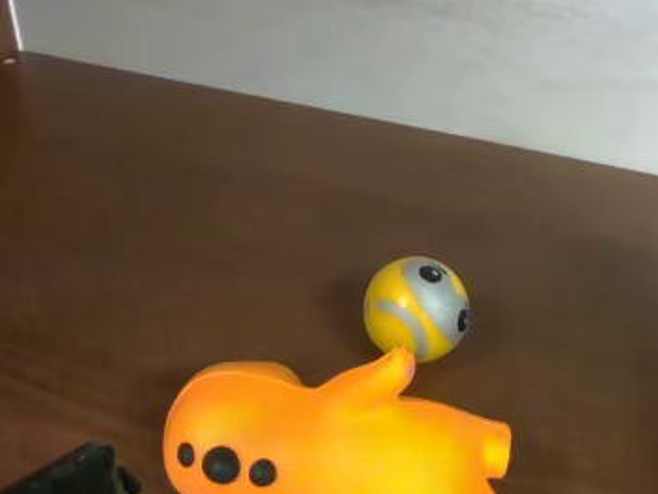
Width across the ball at (415, 298), please. Answer in cm. -> about 5.4 cm
Which is the far one, the orange toy animal at (349, 462) or the ball at (415, 298)? -> the ball
Based on this photo, what's the distance between the orange toy animal at (349, 462) and the ball at (415, 298)? Answer in cm. -> about 10.8 cm
